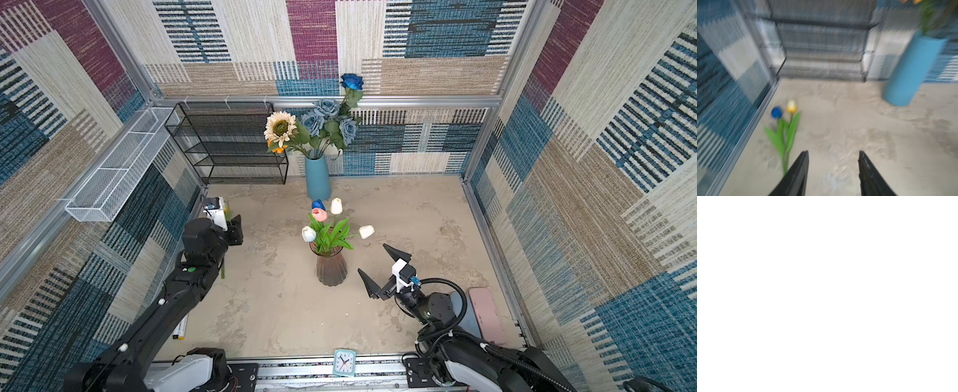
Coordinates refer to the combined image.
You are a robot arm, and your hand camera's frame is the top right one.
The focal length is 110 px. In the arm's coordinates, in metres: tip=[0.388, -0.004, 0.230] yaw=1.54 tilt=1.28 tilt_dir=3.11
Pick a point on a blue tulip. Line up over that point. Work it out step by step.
Blue tulip: at (776, 113)
Going straight down, the gripper lands at: (831, 195)
Gap right in the picture ≈ -0.177 m
Gap up in the picture ≈ 0.191 m
Picture right, in the arm's axes = (cos(yaw), sin(yaw)) = (cos(1.54), sin(1.54)) = (0.031, 1.000)
Picture up, in the arm's axes = (-sin(yaw), cos(yaw)) = (-1.000, 0.031)
Move = gap right · picture right + gap up · picture up = -0.177 · (0.031, 1.000) + 0.191 · (-1.000, 0.031) = (-0.196, -0.171) m
New position = tip + move = (0.388, -0.004) + (-0.196, -0.171) = (0.192, -0.175) m
Distance to move = √((-0.196)² + (-0.171)²) = 0.260 m
Lined up before the move (within 0.02 m)? 0.260 ≥ 0.02, so no
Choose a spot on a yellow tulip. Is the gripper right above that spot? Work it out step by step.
Yellow tulip: at (791, 105)
Going straight down, the gripper lands at: (831, 195)
Gap right in the picture ≈ -0.137 m
Gap up in the picture ≈ 0.219 m
Picture right, in the arm's axes = (cos(yaw), sin(yaw)) = (cos(1.54), sin(1.54)) = (0.031, 1.000)
Picture up, in the arm's axes = (-sin(yaw), cos(yaw)) = (-1.000, 0.031)
Move = gap right · picture right + gap up · picture up = -0.137 · (0.031, 1.000) + 0.219 · (-1.000, 0.031) = (-0.223, -0.130) m
New position = tip + move = (0.388, -0.004) + (-0.223, -0.130) = (0.165, -0.134) m
Distance to move = √((-0.223)² + (-0.130)²) = 0.258 m
Lined up (within 0.02 m)? 0.258 ≥ 0.02, so no
